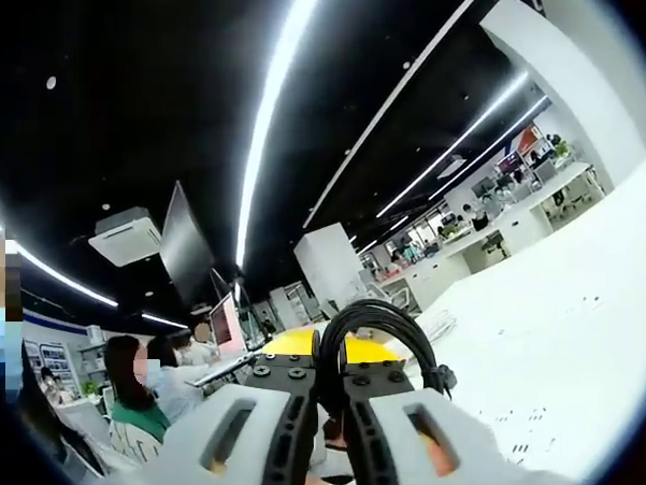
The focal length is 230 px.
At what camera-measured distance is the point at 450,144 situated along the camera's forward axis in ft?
12.756

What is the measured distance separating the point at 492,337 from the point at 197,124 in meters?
2.656

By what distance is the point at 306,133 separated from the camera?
2611mm

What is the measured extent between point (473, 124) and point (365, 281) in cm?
377.3

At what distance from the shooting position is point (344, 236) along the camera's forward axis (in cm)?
534.0

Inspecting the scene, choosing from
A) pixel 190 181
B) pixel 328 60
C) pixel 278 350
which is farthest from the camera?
pixel 190 181

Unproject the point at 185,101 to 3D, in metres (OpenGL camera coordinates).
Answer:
(-1.331, 1.326, -1.565)

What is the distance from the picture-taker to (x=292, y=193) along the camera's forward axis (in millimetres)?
3642

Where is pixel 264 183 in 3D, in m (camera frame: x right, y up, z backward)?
(-0.846, 0.853, -3.155)

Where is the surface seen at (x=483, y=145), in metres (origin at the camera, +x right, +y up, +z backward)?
(3.784, 2.277, -4.047)

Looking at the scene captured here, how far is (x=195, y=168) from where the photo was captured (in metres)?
2.357

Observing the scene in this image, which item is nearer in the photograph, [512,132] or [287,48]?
[287,48]

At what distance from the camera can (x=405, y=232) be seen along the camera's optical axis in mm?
4938

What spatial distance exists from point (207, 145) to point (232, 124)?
38.7cm

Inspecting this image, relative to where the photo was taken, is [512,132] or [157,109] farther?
[512,132]

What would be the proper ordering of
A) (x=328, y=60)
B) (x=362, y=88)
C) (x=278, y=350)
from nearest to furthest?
(x=278, y=350) → (x=328, y=60) → (x=362, y=88)

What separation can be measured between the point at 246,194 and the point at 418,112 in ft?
9.155

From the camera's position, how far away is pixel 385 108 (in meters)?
2.420

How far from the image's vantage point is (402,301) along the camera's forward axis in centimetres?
321.9

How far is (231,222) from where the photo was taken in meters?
3.615

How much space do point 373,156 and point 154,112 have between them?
3286 millimetres

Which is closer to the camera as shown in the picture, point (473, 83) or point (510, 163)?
point (473, 83)

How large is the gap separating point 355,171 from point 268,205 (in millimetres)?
1612
